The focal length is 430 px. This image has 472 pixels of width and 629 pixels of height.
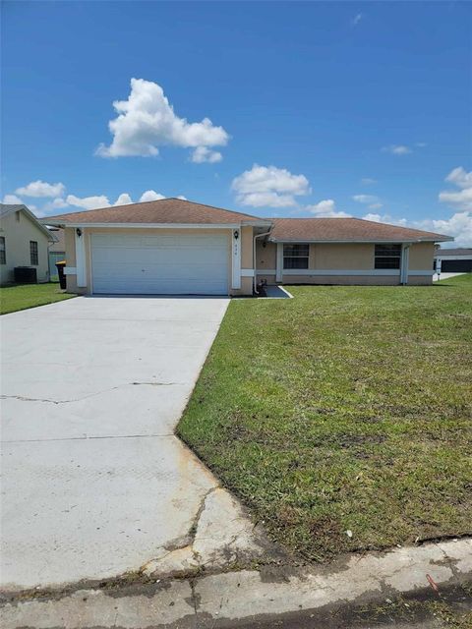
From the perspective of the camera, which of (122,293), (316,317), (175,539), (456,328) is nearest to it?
(175,539)

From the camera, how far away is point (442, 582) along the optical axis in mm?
2232

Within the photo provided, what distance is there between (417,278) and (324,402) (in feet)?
70.5

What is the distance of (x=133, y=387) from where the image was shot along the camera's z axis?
5.32 m

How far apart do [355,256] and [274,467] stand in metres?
21.8

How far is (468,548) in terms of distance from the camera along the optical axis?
2428 millimetres

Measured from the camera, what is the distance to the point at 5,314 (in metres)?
10.7

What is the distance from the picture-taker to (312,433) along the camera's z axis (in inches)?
149

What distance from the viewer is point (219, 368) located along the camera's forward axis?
6020 millimetres

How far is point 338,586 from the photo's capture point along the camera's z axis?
7.19 ft

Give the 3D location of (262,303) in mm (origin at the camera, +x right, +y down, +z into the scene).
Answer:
(831, -361, 13711)

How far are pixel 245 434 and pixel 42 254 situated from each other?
2689cm

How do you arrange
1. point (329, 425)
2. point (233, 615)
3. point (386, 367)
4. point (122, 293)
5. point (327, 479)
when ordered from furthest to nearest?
point (122, 293) → point (386, 367) → point (329, 425) → point (327, 479) → point (233, 615)

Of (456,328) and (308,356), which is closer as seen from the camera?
(308,356)

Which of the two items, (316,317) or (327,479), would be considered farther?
(316,317)

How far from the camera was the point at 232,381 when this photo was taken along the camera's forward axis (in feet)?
17.5

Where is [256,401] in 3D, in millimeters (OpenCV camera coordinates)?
(214, 926, 4574)

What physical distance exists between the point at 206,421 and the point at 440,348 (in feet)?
15.2

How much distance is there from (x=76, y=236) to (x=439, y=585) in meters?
16.8

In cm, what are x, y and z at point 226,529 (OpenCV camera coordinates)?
(-6, 131, 262)

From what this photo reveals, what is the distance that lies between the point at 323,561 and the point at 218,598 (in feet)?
1.95

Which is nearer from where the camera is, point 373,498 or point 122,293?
point 373,498

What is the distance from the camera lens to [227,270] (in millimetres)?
16828
